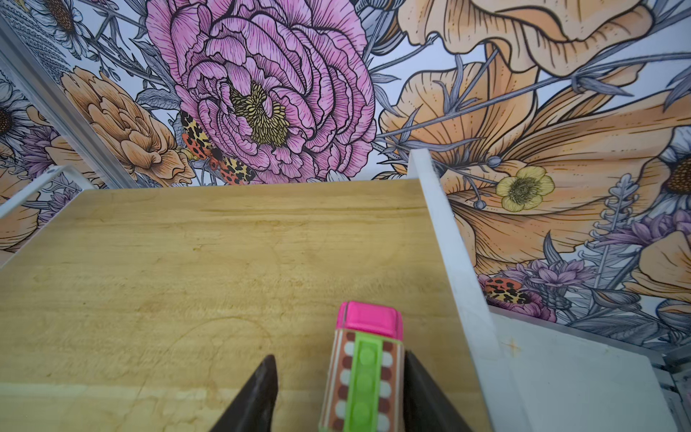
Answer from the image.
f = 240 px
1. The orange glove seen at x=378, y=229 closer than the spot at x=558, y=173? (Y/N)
I'd need a view that shows the orange glove, and this one doesn't.
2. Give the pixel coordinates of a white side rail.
x=448, y=243
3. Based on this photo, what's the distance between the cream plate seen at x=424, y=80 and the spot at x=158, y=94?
I'd need a view that shows the cream plate, and this one doesn't.
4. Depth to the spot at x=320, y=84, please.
0.31 m
